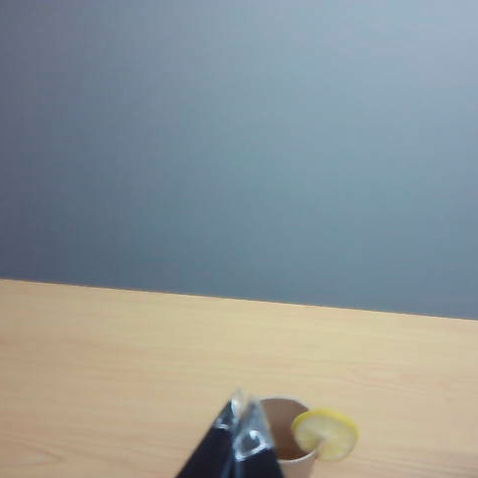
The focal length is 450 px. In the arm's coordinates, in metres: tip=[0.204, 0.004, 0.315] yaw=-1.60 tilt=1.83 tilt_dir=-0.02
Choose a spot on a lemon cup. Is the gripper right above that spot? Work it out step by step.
Lemon cup: pixel (290, 443)
Where the gripper would land: below the image
Offset right in the image ≈ 0.023 m
Offset up in the image ≈ 0.273 m
Image right, in the arm's axes = (cos(yaw), sin(yaw)) = (cos(-1.60), sin(-1.60)) = (-0.029, -1.000)
Image up, in the arm's axes = (-sin(yaw), cos(yaw)) = (1.000, -0.029)
Move = offset right · image right + offset up · image up = 0.023 · (-0.029, -1.000) + 0.273 · (1.000, -0.029) = (0.272, -0.031) m
Goal = tip + move = (0.204, 0.004) + (0.272, -0.031) = (0.476, -0.027) m
Distance to move = √(0.272² + (-0.031)²) = 0.274 m
Lined up (within 0.02 m)? 0.274 ≥ 0.02, so no
